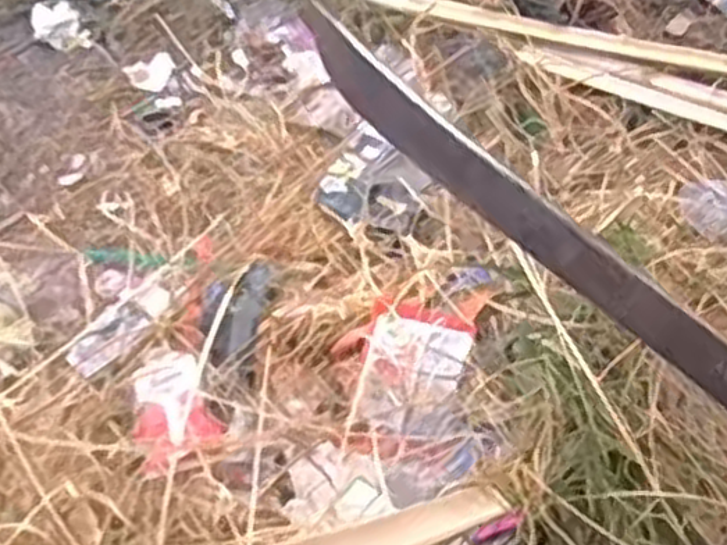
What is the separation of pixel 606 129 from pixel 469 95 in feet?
0.532

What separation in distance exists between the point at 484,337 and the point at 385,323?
0.103 meters

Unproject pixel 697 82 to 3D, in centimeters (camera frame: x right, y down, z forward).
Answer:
(40.1, -23.3, 109.8)

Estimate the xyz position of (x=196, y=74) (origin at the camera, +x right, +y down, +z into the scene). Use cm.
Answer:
(-18.8, -24.6, 128.7)

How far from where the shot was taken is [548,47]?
113.0 centimetres

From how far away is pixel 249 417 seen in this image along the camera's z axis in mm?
969

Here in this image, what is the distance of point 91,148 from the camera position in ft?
4.085

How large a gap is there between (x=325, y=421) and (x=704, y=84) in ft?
1.935

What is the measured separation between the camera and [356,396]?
0.967m

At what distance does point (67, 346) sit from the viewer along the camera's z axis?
3.598ft

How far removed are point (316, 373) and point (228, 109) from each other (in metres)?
0.394

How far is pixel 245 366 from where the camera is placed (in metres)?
1.005

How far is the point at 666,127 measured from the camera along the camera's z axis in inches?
42.69

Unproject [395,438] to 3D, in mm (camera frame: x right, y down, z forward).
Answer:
(37, 157, 935)

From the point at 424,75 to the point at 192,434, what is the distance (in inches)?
18.73

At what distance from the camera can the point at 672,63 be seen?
1119 millimetres

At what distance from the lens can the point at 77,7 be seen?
137.4 cm
